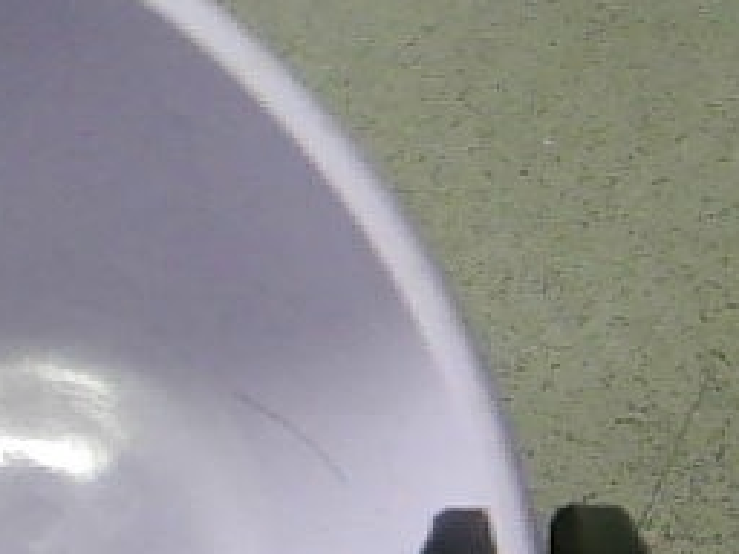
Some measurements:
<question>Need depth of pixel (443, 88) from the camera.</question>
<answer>about 86.9 cm</answer>
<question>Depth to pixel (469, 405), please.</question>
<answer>about 11.7 cm</answer>
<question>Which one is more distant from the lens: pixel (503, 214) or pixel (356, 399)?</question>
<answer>pixel (503, 214)</answer>
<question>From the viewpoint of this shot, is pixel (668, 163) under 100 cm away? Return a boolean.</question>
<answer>true</answer>
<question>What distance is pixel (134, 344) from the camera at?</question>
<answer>about 17.2 cm</answer>
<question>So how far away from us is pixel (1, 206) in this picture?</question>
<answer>about 16.4 cm</answer>
